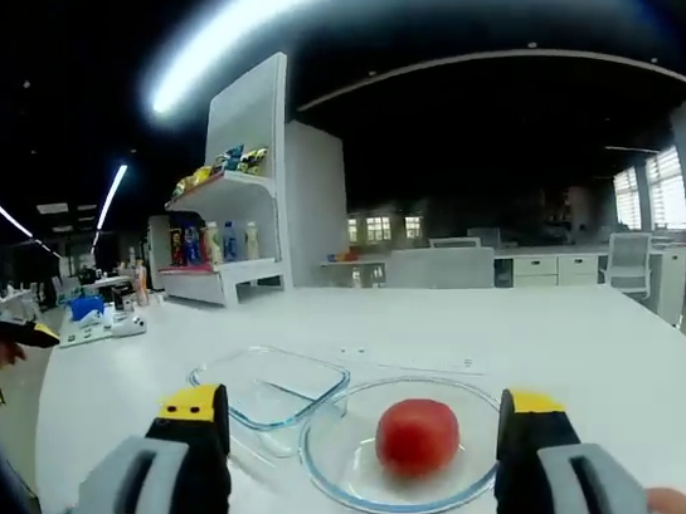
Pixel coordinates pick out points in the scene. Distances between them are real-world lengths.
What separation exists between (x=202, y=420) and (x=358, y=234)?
4.118 m

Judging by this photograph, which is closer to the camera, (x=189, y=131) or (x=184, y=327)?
(x=184, y=327)

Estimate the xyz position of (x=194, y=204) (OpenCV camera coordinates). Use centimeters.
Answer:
(-81.8, -29.0, 127.3)

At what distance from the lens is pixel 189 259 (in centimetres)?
112.5

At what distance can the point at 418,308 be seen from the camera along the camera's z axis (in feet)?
2.411

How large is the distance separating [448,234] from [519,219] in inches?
42.22

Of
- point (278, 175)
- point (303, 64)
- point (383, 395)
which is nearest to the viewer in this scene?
point (383, 395)

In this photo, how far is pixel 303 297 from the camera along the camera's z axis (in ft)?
3.472

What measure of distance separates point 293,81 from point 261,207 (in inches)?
92.50

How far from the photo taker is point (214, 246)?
102.1 centimetres

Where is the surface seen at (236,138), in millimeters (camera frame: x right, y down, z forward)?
(-631, -685, 1346)

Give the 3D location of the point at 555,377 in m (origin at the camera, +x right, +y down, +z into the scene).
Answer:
(0.296, 0.171, 0.254)

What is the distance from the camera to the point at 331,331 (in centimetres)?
61.8

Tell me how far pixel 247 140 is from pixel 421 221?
2951 mm

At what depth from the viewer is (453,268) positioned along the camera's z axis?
98.6cm

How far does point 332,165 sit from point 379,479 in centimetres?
384.9

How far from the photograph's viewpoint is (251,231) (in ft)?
3.957

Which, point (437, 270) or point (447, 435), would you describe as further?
point (437, 270)

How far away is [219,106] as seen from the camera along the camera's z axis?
1449 mm

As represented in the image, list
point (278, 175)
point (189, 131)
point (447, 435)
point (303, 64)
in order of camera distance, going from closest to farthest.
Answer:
1. point (447, 435)
2. point (278, 175)
3. point (303, 64)
4. point (189, 131)

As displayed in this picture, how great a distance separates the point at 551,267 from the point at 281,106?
7.494ft

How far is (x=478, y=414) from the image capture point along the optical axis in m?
0.178
